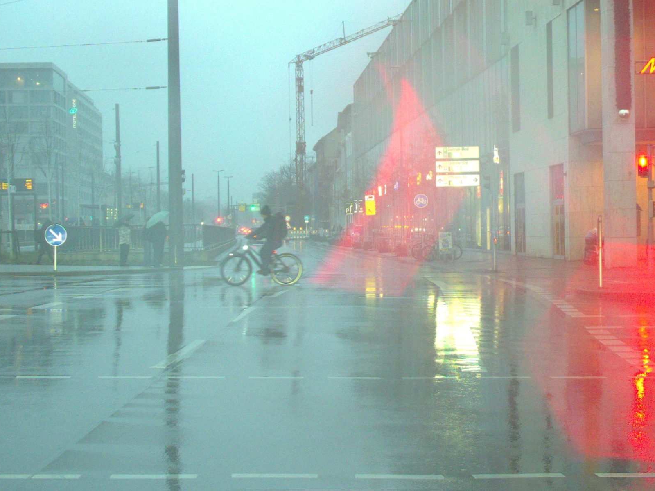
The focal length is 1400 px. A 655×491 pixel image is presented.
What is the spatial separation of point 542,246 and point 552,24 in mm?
9201

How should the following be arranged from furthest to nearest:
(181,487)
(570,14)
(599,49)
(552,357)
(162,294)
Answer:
(552,357) → (570,14) → (599,49) → (162,294) → (181,487)

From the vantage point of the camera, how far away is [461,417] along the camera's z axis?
2228 inches

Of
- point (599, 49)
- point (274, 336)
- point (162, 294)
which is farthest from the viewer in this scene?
point (599, 49)

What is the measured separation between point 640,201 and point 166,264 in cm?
1529

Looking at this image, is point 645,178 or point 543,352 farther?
point 543,352

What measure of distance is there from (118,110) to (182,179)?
6.59 meters

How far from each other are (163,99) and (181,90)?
619cm

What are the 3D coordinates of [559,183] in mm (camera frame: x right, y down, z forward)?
(9015, -2377, 54334)

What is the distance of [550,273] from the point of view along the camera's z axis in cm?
5643

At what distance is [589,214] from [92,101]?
65.4ft

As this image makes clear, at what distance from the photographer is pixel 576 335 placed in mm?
56112

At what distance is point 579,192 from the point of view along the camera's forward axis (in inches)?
2014

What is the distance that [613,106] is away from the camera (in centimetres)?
4827

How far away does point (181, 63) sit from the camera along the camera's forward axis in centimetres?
4559

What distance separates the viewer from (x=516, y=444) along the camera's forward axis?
56260 millimetres

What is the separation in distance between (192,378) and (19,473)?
4807mm

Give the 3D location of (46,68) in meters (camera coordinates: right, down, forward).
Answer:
(-7.83, -4.89, 39.15)

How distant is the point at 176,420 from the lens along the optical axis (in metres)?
10.4

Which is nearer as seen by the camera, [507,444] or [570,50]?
[570,50]

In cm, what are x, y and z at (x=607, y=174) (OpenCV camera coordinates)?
(1013, -255, 5075)

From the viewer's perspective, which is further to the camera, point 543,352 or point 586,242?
point 543,352

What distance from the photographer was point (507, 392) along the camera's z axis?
5638 centimetres
